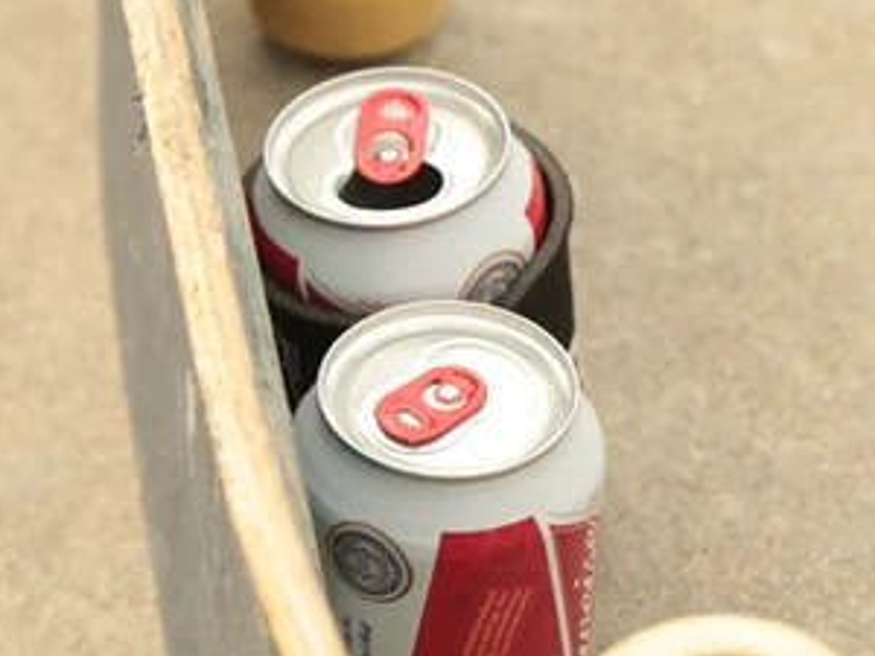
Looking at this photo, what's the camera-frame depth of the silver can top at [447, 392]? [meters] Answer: 0.732 meters
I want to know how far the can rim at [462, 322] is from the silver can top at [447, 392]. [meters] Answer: 0.021 meters
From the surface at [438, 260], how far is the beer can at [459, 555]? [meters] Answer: 0.078 meters
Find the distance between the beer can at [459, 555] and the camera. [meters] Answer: 0.718 meters
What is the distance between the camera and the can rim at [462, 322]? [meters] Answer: 0.747 meters
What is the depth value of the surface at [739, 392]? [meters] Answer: 0.924 meters
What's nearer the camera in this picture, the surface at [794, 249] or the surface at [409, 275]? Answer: the surface at [409, 275]
